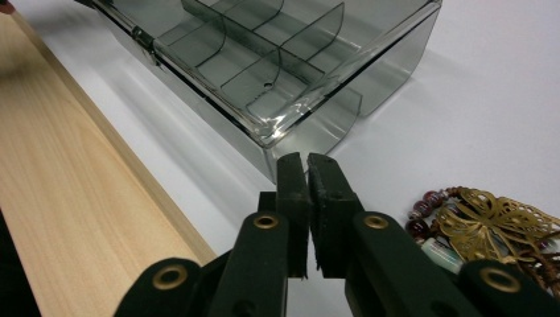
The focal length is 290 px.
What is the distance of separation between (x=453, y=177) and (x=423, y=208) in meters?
0.028

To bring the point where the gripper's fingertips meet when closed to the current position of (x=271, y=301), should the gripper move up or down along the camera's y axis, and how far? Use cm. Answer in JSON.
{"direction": "down", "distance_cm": 1.6}

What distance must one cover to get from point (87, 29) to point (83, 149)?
0.423 feet

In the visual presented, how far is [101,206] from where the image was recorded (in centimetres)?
18.0

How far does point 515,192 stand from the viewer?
135mm

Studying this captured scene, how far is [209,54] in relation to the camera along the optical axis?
0.209 metres

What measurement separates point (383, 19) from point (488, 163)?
3.99 inches

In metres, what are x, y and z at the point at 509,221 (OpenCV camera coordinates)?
(0.092, 0.025, 0.115)

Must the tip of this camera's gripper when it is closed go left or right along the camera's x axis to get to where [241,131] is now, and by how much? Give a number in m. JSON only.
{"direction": "left", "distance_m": 0.025}

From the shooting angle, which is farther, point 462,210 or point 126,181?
point 126,181

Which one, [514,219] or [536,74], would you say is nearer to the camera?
[514,219]

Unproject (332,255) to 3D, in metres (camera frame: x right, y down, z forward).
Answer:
(0.013, 0.024, 0.072)

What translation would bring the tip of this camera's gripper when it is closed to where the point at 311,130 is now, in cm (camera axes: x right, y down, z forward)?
(0.5, -1.9, 1.2)

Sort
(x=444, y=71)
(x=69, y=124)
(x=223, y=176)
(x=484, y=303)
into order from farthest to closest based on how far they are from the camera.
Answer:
1. (x=69, y=124)
2. (x=444, y=71)
3. (x=223, y=176)
4. (x=484, y=303)

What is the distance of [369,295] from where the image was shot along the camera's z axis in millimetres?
61

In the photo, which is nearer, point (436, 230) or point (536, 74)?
point (436, 230)

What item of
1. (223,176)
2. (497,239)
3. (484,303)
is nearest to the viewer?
(484,303)

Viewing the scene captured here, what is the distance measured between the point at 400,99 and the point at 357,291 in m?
0.138

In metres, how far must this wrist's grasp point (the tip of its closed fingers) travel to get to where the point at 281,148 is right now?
0.013

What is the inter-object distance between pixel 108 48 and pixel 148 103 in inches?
3.49

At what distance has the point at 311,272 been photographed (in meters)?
0.122

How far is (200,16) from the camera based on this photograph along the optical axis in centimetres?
22.3

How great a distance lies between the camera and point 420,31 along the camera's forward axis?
5.72 inches

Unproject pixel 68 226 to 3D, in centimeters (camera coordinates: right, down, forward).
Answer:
(-13.0, 4.2, 17.5)

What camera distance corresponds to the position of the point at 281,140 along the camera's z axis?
0.112 meters

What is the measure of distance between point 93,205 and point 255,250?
16.8 centimetres

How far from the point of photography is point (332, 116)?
0.132 metres
